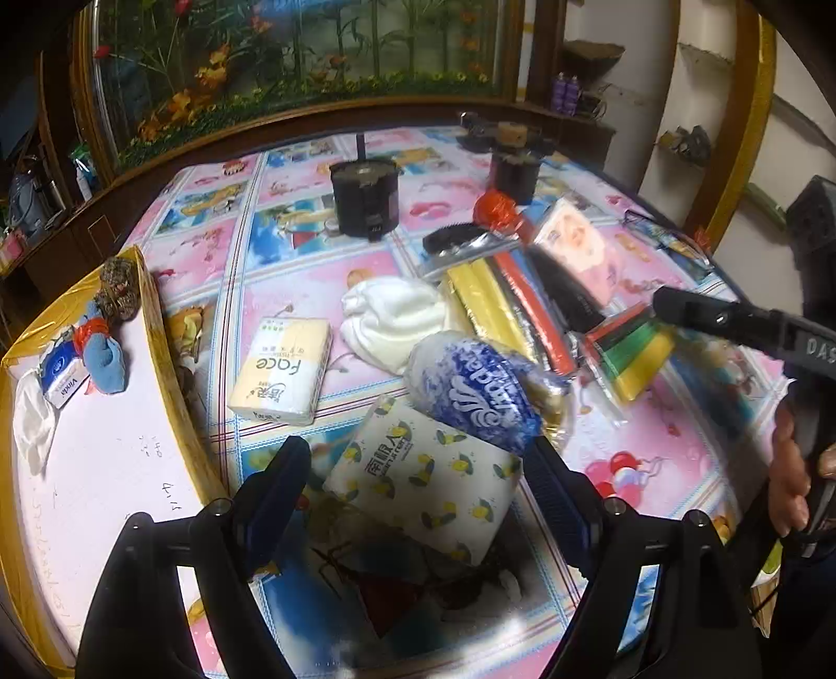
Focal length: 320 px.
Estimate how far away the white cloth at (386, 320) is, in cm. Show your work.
True span ~ 5.8 cm
Opposite edges: (354, 352), (426, 282)
Apparent span = sqrt((426 - 354)**2 + (352 - 282)**2) = 100 px
Distance = focal length * true span / apparent span = 320 * 5.8 / 100 = 18.6 cm
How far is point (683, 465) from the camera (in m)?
0.146
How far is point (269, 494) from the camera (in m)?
0.078
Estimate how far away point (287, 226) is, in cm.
29.6
